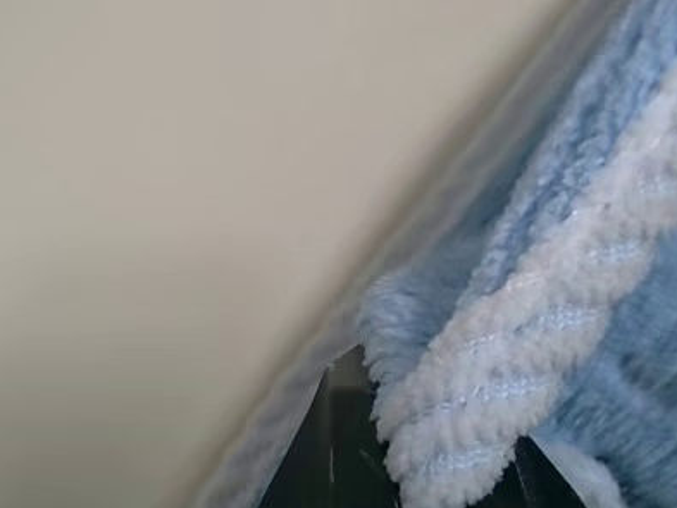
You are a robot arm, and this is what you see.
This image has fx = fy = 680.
Input: Which is farther away in this picture, the spot at (631, 357) or the spot at (30, 290)?
Output: spot at (30, 290)
